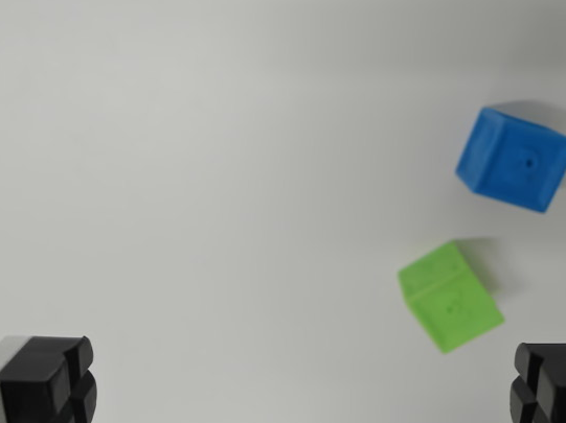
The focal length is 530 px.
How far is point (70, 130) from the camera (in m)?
0.42
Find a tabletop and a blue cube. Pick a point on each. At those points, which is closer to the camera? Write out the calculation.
Tabletop: at (202, 150), depth ≈ 42.1 cm
Blue cube: at (516, 158), depth ≈ 36.3 cm
Comparison: 36.3 < 42.1
Answer: blue cube
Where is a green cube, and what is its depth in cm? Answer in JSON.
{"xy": [450, 297], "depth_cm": 39.9}
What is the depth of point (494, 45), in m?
0.39
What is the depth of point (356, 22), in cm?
38.7
